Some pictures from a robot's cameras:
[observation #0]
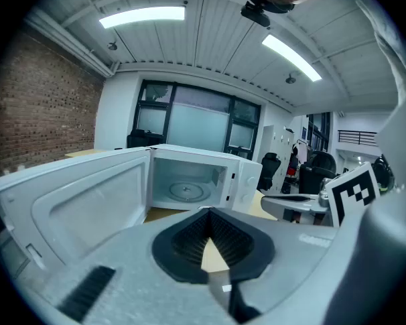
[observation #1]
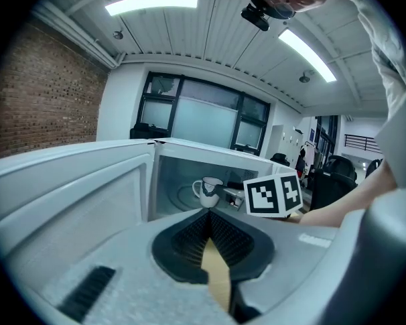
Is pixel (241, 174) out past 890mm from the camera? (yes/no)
no
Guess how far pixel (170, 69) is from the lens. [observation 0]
1779mm
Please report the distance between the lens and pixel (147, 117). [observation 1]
2171mm
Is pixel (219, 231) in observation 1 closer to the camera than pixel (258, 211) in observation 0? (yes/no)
yes
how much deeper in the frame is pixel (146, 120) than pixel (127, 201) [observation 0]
2045mm
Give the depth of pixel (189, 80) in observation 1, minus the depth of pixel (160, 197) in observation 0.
1662mm
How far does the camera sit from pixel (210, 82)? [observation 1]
2104mm
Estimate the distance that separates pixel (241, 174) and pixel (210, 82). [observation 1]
2677mm
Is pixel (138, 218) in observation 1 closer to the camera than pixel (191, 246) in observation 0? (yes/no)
no
